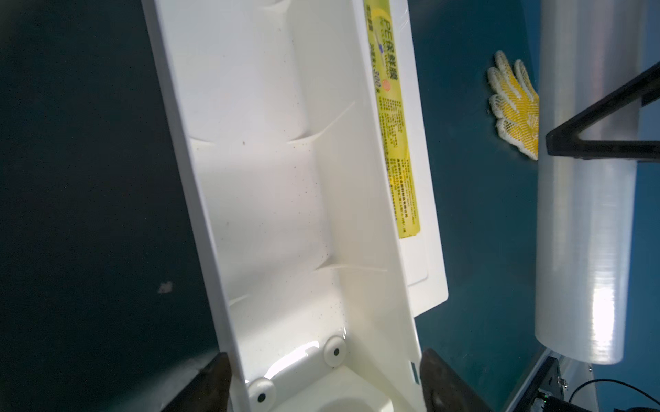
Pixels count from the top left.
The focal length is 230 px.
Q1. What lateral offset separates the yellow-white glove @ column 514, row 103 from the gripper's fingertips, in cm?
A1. That's 28.4 cm to the right.

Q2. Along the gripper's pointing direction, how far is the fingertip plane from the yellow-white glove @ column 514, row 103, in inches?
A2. Close to 12.6 in.

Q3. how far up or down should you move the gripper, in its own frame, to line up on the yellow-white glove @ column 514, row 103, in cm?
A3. It's 7.4 cm up.

